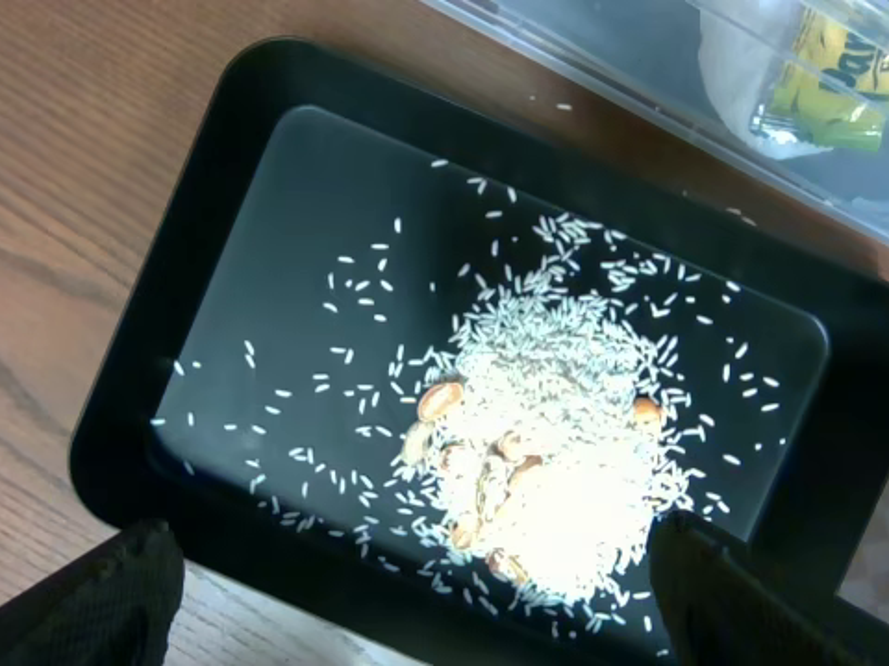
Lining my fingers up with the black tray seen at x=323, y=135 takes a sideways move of 3 centimetres left.
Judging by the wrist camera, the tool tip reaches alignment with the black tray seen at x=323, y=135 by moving up.
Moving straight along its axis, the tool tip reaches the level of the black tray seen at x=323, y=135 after 19 centimetres.
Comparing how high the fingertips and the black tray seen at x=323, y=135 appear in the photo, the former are lower.
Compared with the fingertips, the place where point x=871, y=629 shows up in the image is lower.
